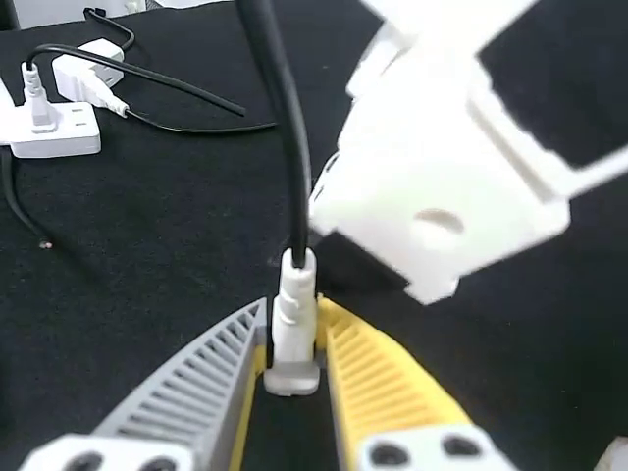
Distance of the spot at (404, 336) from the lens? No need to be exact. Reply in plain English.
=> About 0.24 metres from the camera.
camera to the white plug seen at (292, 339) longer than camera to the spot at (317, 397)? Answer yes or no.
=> No.
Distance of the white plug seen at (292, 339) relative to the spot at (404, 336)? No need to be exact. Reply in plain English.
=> Close to 0.14 metres.
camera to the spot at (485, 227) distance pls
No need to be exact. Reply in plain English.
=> It's roughly 0.09 metres from the lens.
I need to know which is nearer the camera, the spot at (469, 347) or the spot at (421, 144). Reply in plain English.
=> Should be the spot at (421, 144).
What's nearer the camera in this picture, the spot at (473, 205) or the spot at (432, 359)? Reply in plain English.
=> The spot at (473, 205) is closer.
